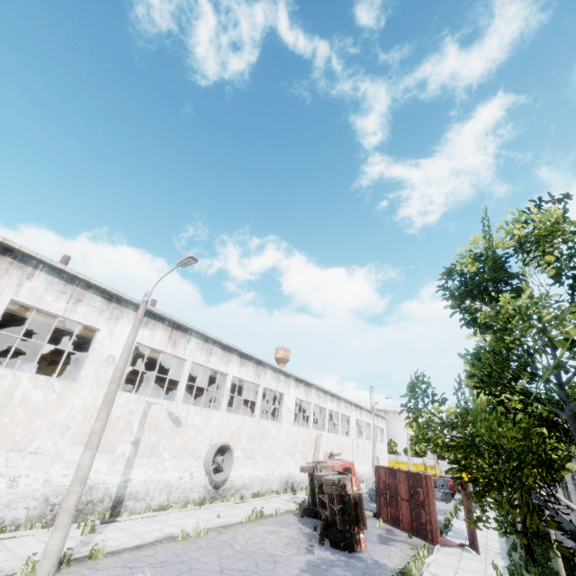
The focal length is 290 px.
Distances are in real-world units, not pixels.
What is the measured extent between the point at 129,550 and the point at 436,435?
11.8 meters

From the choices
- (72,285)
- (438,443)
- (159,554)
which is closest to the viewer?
(438,443)

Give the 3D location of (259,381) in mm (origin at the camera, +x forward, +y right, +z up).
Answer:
(24672, -2429, -7980)

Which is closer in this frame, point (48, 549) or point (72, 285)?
point (48, 549)

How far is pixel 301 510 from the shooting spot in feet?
63.2

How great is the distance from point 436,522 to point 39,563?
17038mm

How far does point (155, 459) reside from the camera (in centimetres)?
1580

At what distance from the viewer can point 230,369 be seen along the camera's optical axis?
2194 cm

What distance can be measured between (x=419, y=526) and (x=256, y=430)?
12.4m

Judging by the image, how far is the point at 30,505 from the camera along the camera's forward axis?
1127cm

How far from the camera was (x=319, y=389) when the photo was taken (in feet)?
111

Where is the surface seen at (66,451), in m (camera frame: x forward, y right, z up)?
(12.52, -9.64, -7.10)

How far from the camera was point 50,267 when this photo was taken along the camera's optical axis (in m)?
13.1

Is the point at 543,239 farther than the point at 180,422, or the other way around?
the point at 180,422

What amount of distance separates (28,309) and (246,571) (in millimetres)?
15202

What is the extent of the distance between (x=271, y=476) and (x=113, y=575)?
1736cm

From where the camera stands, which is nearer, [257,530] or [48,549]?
[48,549]

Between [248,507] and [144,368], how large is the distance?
858 inches

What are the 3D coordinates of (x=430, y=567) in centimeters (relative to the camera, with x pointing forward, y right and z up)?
(1198, 593, -1162)

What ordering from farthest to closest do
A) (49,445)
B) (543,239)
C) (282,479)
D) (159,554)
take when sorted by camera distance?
(282,479), (49,445), (159,554), (543,239)

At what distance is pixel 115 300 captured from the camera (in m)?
15.4

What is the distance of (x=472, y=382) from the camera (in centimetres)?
1748

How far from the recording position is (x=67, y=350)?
13.3 meters
